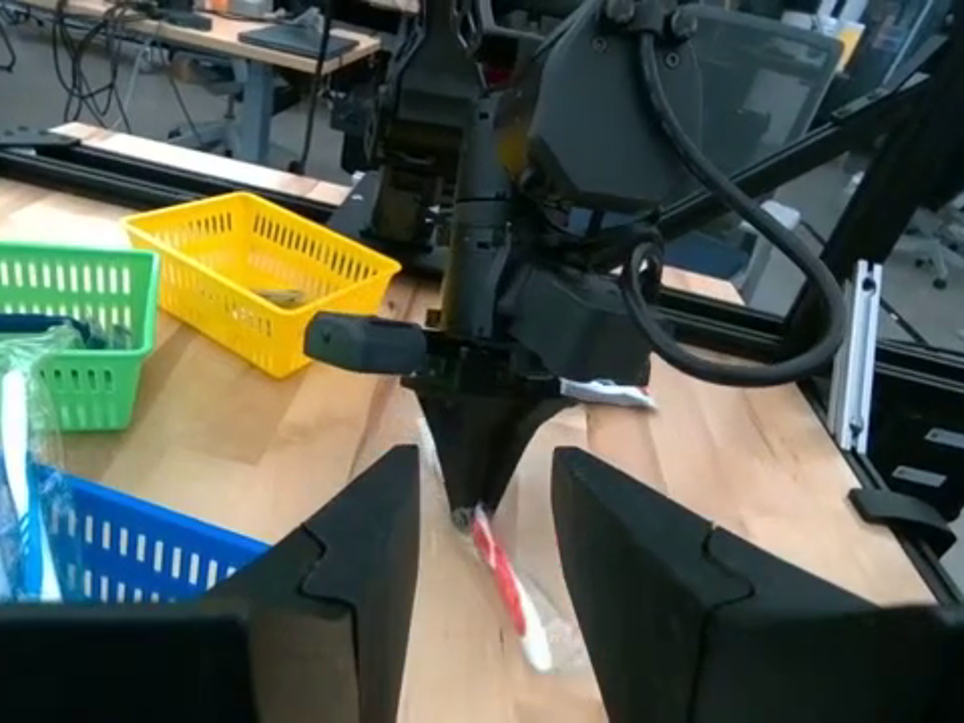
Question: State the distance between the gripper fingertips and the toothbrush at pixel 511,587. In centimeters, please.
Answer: 20.7

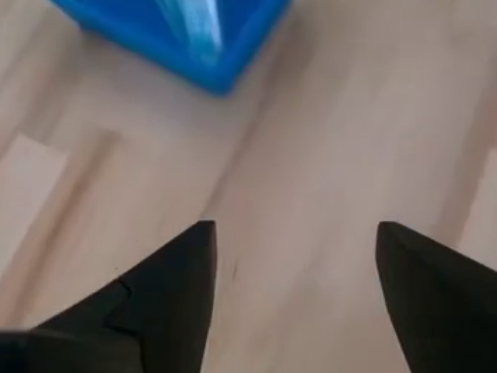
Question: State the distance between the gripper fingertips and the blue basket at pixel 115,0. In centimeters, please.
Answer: 26.9

